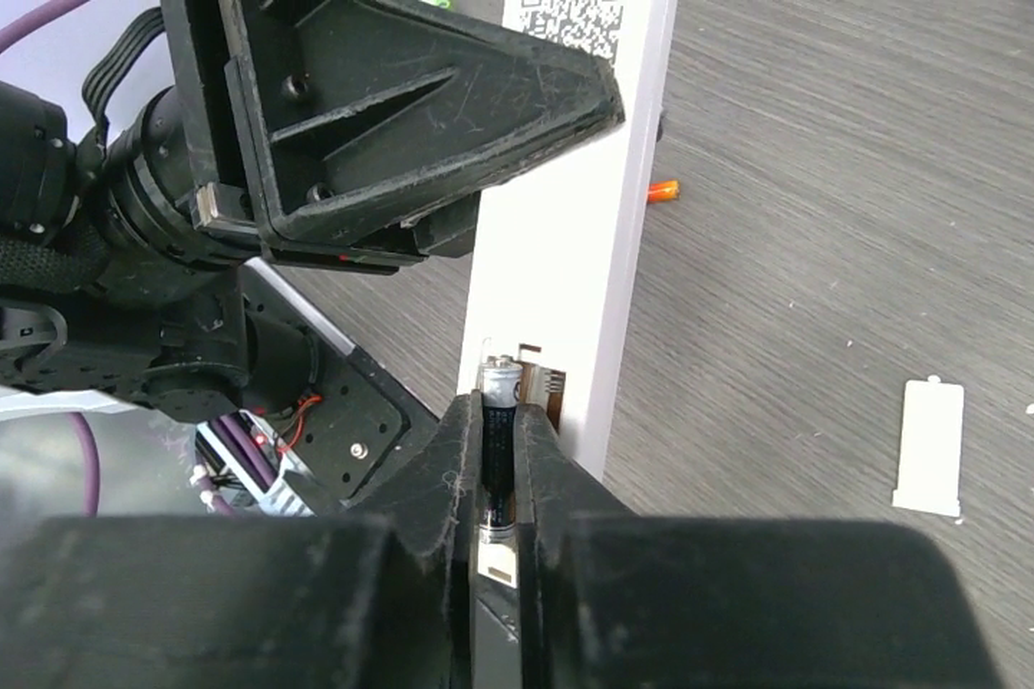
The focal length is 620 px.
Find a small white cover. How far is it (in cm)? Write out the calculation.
Pixel: (934, 447)
Opposite edges: (926, 512), (930, 376)
Apparent span = √((930 - 926)² + (512 - 376)²) = 136 px
Actual span ≈ 6.5 cm
Distance = focal length · actual span / apparent span = 620 · 6.5 / 136 = 29.6 cm
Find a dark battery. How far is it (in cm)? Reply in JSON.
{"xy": [499, 383], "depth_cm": 13.9}
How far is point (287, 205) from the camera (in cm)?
14.7
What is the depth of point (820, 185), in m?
0.338
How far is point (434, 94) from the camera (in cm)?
14.2
